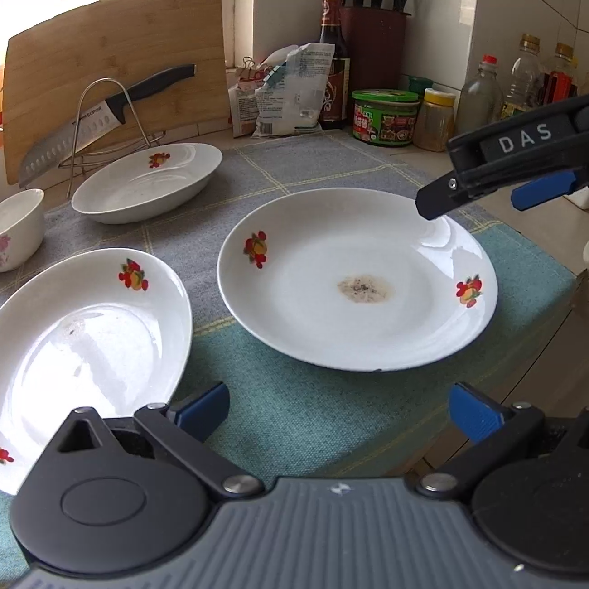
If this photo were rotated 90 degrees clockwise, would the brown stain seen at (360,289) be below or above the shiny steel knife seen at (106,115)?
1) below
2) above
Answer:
1)
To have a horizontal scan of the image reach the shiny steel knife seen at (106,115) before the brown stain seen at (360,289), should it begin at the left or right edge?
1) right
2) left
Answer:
2)
